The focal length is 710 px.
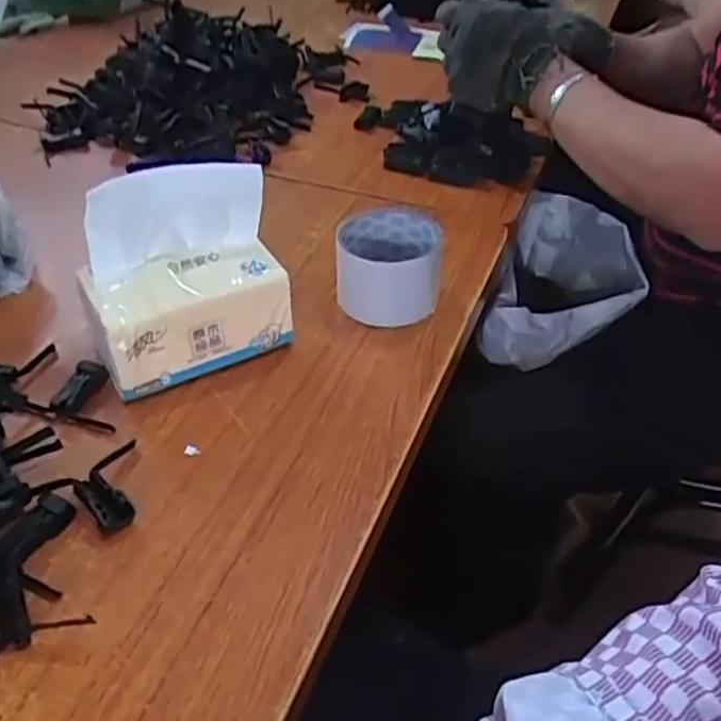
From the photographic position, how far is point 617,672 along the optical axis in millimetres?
328

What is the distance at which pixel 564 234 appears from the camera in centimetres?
94.3

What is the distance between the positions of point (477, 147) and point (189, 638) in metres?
0.599

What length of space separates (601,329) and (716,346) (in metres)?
0.109

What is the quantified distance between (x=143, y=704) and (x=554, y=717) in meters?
0.195

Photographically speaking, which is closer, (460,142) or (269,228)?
(269,228)

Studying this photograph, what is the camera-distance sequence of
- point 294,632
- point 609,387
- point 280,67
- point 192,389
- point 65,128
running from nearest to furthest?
1. point 294,632
2. point 192,389
3. point 609,387
4. point 65,128
5. point 280,67

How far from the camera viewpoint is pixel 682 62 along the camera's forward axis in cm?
87.1

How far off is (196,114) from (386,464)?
20.96 inches

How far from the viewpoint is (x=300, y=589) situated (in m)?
0.398

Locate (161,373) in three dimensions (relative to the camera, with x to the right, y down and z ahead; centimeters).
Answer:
(-13.9, 0.9, 49.7)

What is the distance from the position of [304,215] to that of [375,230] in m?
0.127

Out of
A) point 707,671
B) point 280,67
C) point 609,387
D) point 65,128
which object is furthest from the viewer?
point 280,67

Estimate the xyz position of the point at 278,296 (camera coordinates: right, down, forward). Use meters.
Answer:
(-0.059, -0.046, 0.512)

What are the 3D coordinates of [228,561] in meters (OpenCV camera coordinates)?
(-0.076, 0.116, 0.410)

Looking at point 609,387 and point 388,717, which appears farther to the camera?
point 609,387

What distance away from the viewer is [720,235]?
575 millimetres

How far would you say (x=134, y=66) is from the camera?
32.96 inches

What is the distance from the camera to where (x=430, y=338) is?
0.560 metres

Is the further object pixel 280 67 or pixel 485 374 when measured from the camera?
pixel 280 67

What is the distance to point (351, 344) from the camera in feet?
1.827

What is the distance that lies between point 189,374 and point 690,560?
683 mm

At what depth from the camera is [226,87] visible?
83.5 centimetres
